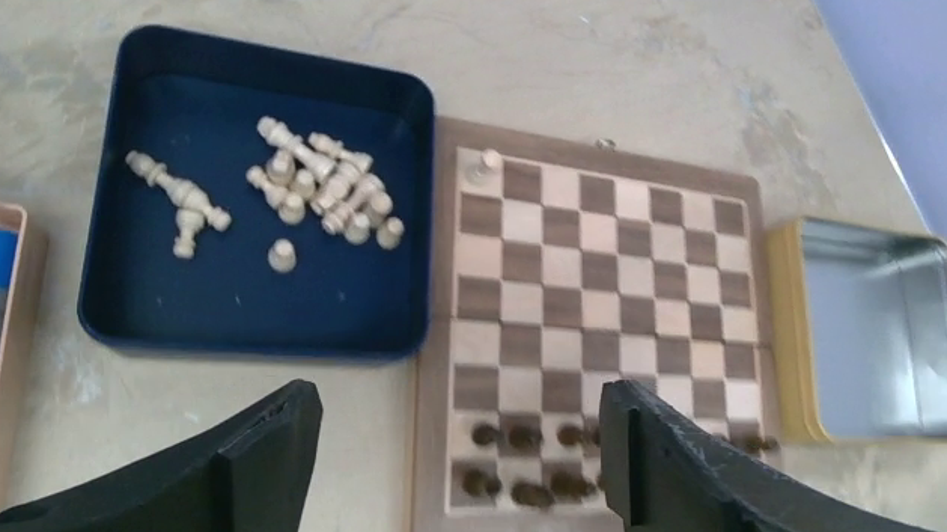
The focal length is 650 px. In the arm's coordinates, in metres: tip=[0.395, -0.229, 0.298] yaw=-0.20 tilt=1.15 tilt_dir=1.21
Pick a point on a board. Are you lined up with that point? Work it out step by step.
Board: pixel (607, 279)
Going straight down, the gripper lands at: (328, 448)
Error right in the image ≈ 0.186 m
Error up in the image ≈ 0.122 m
Image right, in the arm's axes = (cos(yaw), sin(yaw)) = (cos(-0.20), sin(-0.20)) = (0.980, -0.199)
Image up, in the arm's axes = (-sin(yaw), cos(yaw)) = (0.199, 0.980)
Move = error right · image right + error up · image up = 0.186 · (0.980, -0.199) + 0.122 · (0.199, 0.980) = (0.207, 0.083) m
New position = tip + move = (0.395, -0.229) + (0.207, 0.083) = (0.602, -0.146) m
Distance to move = √(0.207² + 0.083²) = 0.223 m
Lined up (within 0.02 m)? 0.223 ≥ 0.02, so no
